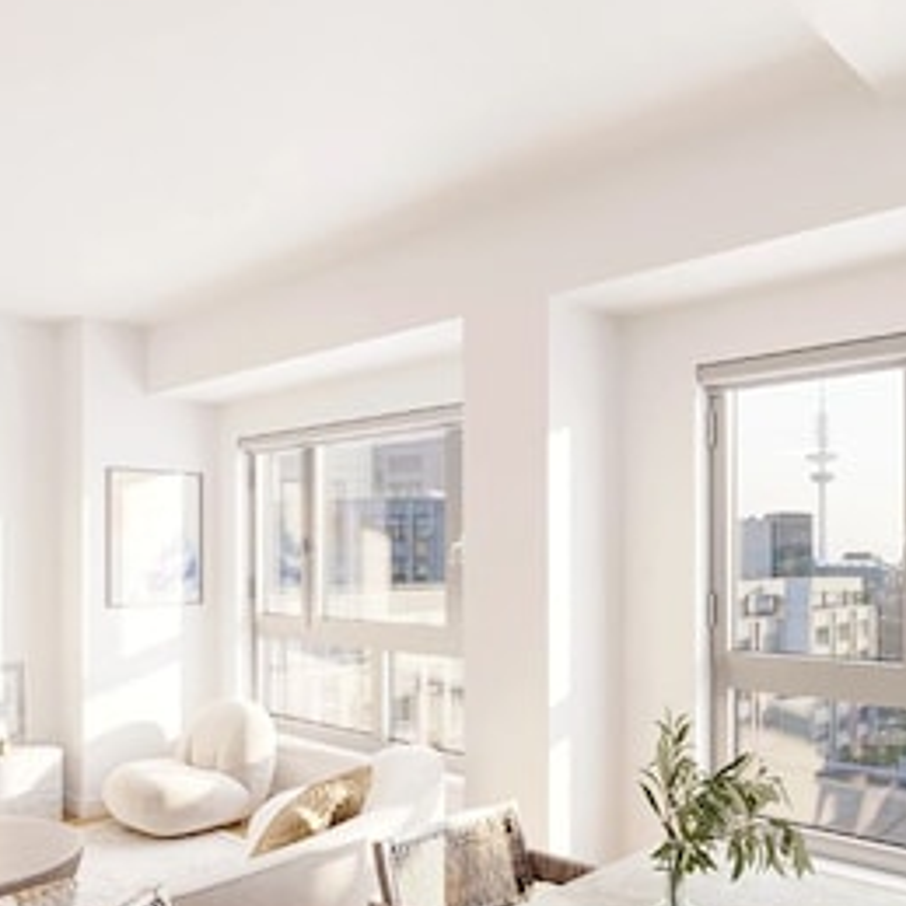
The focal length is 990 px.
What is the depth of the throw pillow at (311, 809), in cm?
287.1
